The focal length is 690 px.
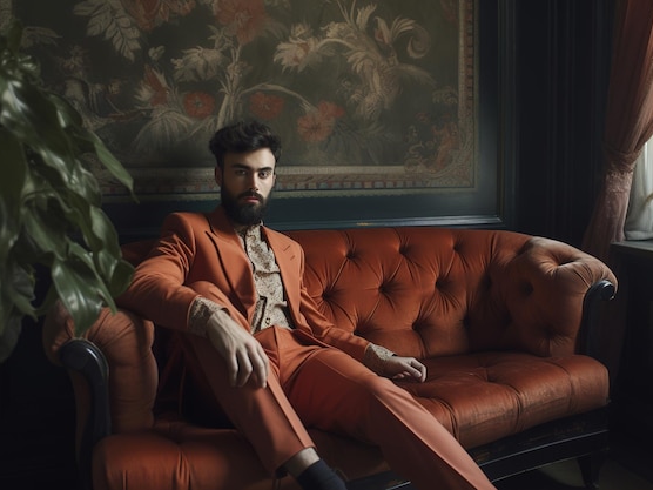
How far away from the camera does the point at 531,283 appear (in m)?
2.19

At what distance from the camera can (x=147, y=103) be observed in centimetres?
220

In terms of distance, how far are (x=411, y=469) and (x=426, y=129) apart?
1.43m

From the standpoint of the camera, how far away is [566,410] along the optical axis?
192 cm

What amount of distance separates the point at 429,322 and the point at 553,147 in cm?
100

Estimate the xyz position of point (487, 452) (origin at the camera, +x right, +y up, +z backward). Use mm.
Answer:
(423, -545, -1812)

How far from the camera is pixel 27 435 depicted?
2.13 meters

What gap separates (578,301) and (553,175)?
88 cm

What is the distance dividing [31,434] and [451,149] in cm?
175

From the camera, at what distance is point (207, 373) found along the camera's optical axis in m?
1.57

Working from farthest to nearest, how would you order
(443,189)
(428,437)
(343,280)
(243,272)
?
1. (443,189)
2. (343,280)
3. (243,272)
4. (428,437)

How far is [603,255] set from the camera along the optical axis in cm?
246

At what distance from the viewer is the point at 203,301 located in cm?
156

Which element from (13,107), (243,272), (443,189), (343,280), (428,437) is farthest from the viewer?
(443,189)

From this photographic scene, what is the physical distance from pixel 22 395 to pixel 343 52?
154cm

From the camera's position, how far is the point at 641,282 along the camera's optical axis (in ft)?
8.04

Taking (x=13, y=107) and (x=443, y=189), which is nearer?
(x=13, y=107)

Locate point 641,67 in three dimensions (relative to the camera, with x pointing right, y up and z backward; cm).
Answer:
(105, 59, -230)

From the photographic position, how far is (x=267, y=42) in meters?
2.34

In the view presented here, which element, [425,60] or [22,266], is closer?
[22,266]

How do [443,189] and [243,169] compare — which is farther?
[443,189]

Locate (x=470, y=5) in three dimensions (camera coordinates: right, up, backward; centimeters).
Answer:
(55, 91, -263)

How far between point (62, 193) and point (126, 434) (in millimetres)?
715
